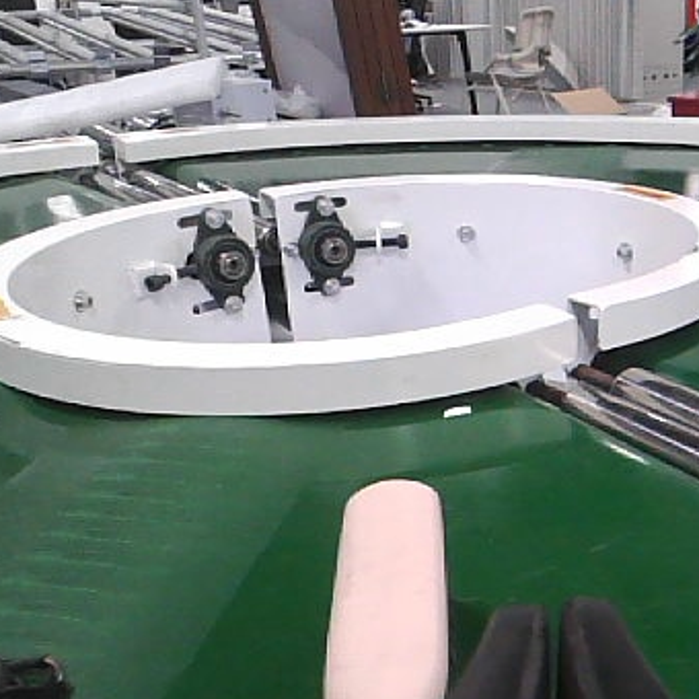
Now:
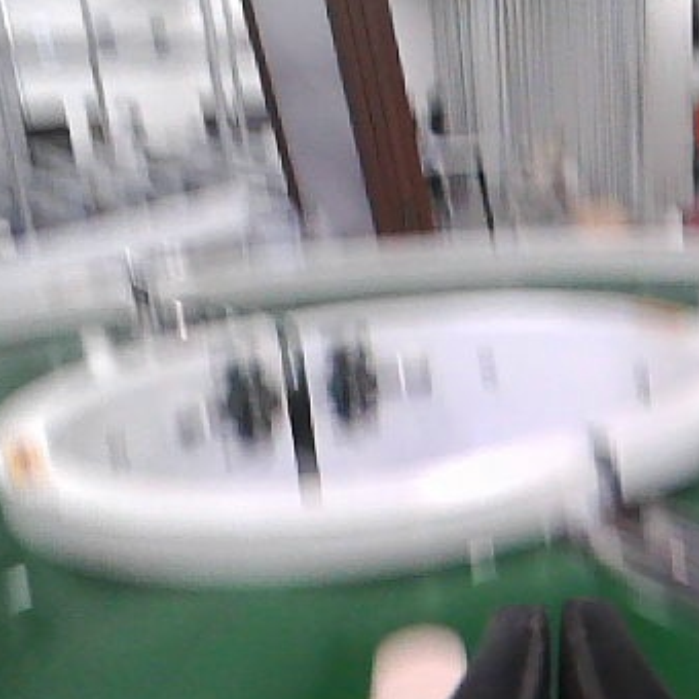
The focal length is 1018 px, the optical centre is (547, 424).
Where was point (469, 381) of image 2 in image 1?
[447, 251]
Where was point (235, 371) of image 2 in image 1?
[205, 233]
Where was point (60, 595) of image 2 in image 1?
[24, 424]
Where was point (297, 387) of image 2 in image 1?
[269, 250]
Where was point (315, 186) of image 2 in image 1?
[292, 60]
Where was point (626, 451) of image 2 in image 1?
[605, 312]
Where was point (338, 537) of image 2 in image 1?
[309, 382]
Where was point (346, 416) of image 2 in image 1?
[319, 276]
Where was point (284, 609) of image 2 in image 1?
[254, 451]
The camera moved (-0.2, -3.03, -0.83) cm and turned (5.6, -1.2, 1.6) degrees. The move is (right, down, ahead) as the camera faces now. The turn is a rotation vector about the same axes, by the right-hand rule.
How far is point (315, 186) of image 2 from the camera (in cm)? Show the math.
Same point in image 1: (292, 60)
Lens distortion: small
With the camera's turn undone = (292, 60) rotated by (-5.6, 1.2, -1.6) degrees = (313, 177)
Disparity in y = 177 − 186 = -9 px, too small to triangulate
Depth by eye ≈ 221.8 cm
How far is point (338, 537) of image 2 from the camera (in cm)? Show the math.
Same point in image 1: (309, 382)
Lens distortion: small
With the camera's turn undone = (309, 382) rotated by (-5.6, 1.2, -1.6) degrees = (331, 488)
Disparity in y = 488 − 537 = -49 px
Pixels from centre = 488 − 424 = 64 px
Depth = (focal length × move down − pixels from centre × move ahead) / disparity = (1018 × (-3.03) − 64 × (-0.83)) / (-49) = (-3084.54 − (-53.12)) / (-49) = -3031.42 / (-49) = 61.9 cm
